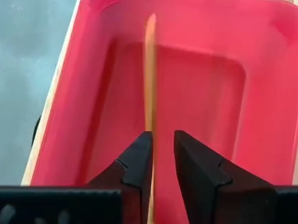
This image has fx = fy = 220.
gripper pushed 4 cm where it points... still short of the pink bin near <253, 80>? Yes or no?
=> Yes.
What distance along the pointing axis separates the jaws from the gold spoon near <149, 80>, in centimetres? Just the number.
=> 6.8
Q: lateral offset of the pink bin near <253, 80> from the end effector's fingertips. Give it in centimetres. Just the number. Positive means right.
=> 6.7
